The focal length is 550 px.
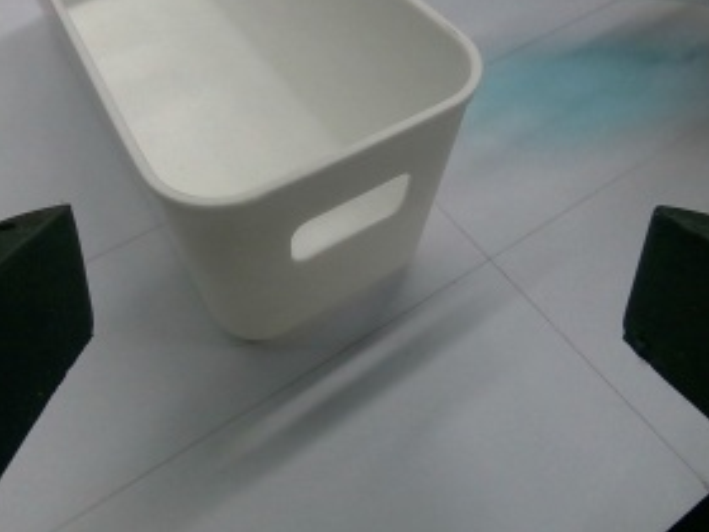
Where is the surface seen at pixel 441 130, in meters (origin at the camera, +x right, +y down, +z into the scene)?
(0.023, -0.037, 0.152)

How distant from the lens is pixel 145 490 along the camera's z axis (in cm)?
17.9

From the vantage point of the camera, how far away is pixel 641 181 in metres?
0.256

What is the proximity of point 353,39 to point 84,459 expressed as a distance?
178 mm

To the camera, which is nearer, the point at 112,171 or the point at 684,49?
the point at 112,171

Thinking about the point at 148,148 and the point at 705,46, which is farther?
the point at 705,46

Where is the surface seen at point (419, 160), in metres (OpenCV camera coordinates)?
(0.018, -0.030, 0.159)

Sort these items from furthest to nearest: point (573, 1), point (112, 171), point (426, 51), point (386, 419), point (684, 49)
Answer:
1. point (573, 1)
2. point (684, 49)
3. point (112, 171)
4. point (386, 419)
5. point (426, 51)

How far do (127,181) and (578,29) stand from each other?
25.5cm

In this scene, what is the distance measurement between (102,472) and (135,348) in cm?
4.6

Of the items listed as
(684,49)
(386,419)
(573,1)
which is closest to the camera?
(386,419)

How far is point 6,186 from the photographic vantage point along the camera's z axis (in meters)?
0.247

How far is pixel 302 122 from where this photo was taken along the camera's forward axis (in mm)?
268

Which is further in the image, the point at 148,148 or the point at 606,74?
the point at 606,74

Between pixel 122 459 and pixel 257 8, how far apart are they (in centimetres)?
21.5

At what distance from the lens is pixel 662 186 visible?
254mm

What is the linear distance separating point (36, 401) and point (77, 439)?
0.434 ft

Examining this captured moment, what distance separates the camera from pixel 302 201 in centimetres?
13.8

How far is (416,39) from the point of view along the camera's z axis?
17.3cm

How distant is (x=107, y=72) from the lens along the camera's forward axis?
0.938 ft

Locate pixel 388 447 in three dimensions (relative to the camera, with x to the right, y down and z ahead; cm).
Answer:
(1.1, 6.2, 19.0)

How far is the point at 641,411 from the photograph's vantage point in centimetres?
20.0

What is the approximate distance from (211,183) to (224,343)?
0.261 ft
